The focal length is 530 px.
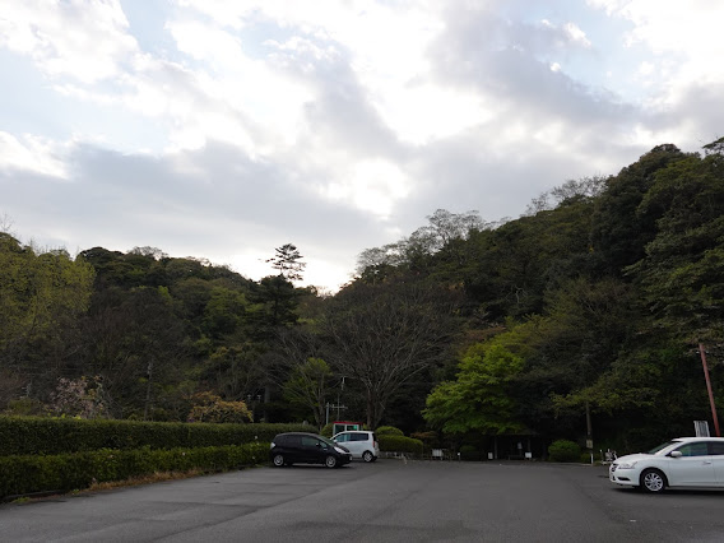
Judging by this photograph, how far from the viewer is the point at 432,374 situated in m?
41.8

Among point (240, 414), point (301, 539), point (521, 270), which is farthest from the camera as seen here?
point (521, 270)

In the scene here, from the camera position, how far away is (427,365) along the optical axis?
39.8 m

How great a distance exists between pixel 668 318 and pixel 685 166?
10.6 meters

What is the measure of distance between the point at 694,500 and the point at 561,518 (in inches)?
176

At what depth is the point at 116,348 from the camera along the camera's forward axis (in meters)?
33.0

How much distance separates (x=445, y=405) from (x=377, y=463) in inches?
373

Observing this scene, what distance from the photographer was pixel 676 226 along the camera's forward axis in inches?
1255

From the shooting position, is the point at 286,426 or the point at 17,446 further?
the point at 286,426

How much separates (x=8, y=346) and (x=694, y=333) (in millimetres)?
33785

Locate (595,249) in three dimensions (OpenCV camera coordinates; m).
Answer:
(18.60, -1.77, 41.75)

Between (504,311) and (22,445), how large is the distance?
44118 mm

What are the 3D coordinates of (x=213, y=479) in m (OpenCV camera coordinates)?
(-4.64, 6.51, 16.49)

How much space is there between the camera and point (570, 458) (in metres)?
34.1

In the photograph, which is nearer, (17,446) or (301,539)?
(301,539)

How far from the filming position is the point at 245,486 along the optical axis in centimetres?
1439

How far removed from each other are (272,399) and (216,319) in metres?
12.5

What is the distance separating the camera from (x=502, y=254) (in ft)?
177

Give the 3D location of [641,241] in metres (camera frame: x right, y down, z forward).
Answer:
(20.06, -2.14, 37.61)

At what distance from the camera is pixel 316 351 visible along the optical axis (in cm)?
3931

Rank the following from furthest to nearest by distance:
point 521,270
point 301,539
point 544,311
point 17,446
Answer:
point 521,270 → point 544,311 → point 17,446 → point 301,539

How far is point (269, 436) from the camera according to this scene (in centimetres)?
2507
